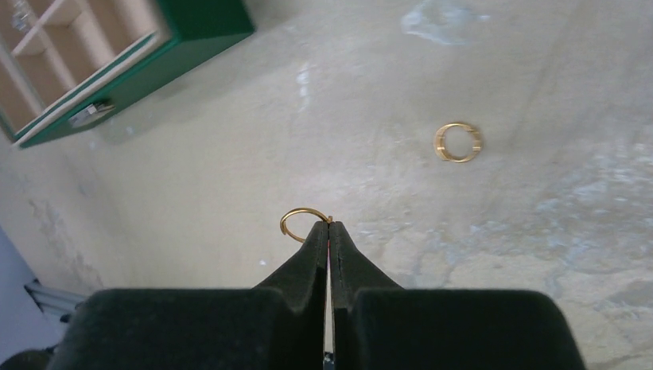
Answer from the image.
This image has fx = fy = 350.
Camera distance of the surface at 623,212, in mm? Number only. 157
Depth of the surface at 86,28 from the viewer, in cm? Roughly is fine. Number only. 21
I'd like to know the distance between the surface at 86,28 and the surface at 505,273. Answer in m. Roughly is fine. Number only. 0.29
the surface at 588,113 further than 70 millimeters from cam Yes.
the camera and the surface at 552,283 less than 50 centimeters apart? Yes.
